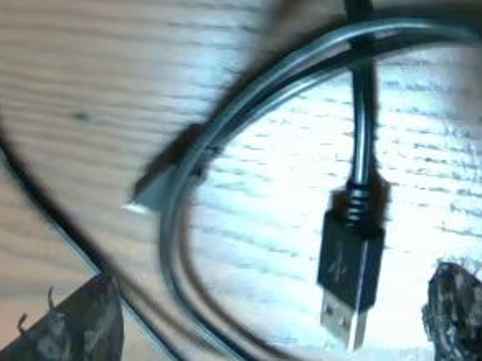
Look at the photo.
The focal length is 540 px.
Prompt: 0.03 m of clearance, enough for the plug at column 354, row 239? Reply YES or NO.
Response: YES.

